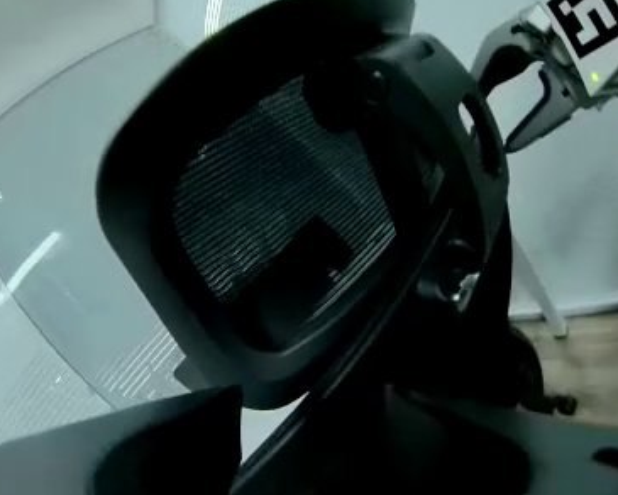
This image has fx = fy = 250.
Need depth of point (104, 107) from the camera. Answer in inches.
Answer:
35.0 in.
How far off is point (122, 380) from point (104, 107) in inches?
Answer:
44.3 in.
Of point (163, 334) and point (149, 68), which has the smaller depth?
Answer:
Point (163, 334).
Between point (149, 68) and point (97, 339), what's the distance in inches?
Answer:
48.8 in.
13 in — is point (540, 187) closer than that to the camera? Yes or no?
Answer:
No.
